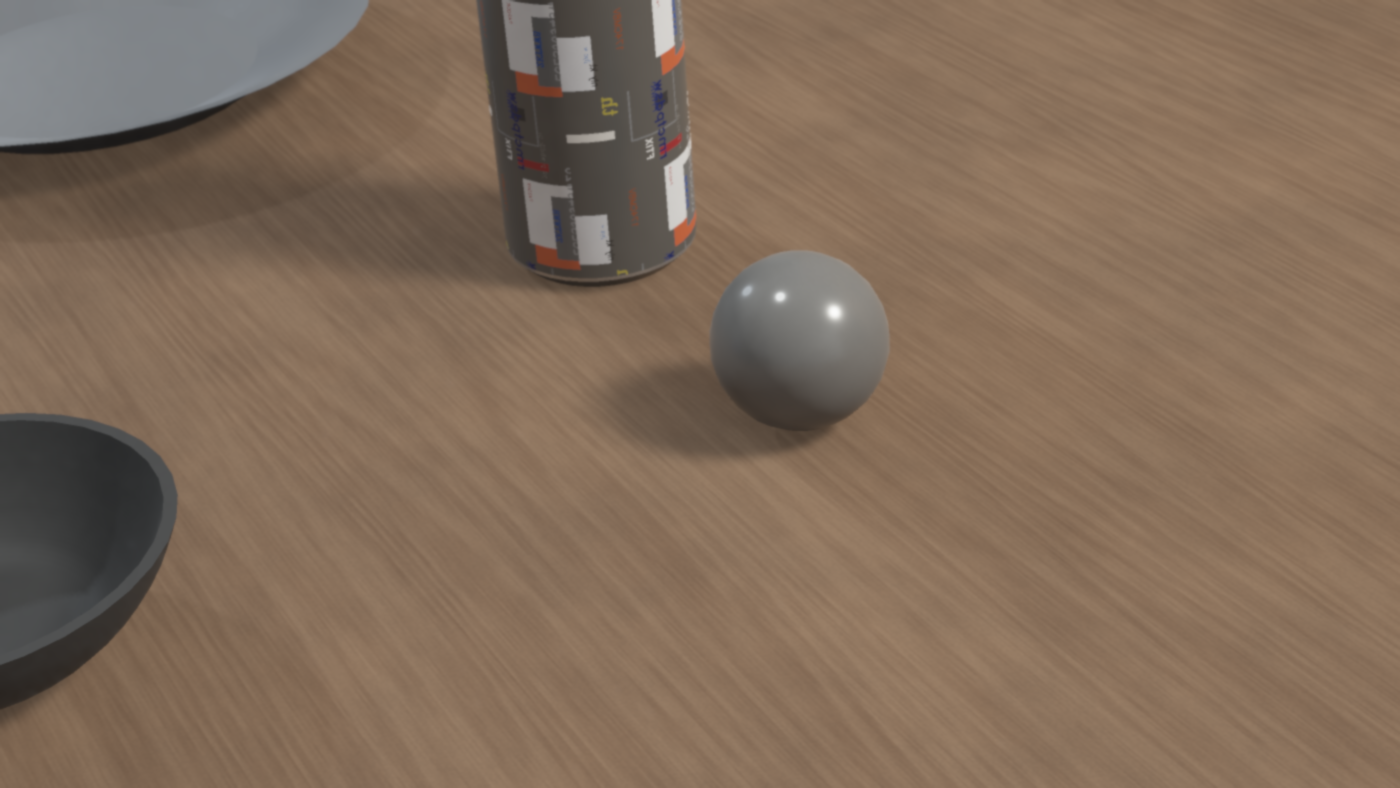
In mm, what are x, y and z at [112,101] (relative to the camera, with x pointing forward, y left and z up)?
(691, 190, 94)

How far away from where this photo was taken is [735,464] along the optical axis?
504 mm

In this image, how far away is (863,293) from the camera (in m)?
0.497

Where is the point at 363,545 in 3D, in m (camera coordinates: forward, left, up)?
(0.486, 0.076, -0.034)

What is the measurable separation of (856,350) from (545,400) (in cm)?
8.6

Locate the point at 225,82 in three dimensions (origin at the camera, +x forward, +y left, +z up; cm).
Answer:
(69.9, 15.5, 10.2)

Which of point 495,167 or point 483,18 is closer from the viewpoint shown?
point 483,18

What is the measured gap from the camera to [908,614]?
0.454 metres

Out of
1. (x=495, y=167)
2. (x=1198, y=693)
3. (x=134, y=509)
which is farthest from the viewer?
(x=495, y=167)

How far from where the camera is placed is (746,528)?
19.01 inches

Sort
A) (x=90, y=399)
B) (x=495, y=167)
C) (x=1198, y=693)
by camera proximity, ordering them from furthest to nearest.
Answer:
(x=495, y=167) → (x=90, y=399) → (x=1198, y=693)

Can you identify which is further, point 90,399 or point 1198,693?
point 90,399

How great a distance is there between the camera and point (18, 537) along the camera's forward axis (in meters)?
0.485

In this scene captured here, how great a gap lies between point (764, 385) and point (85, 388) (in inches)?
7.19

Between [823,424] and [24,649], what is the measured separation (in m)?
0.187

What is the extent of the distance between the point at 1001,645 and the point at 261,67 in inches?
14.39

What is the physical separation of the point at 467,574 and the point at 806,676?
0.274 feet

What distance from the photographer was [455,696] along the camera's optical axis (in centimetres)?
44.0

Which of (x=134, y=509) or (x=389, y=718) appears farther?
(x=134, y=509)

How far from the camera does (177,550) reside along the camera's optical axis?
0.489 m

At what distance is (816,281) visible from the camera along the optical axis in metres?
0.492

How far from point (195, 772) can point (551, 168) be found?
0.649ft

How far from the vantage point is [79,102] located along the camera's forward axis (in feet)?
2.271
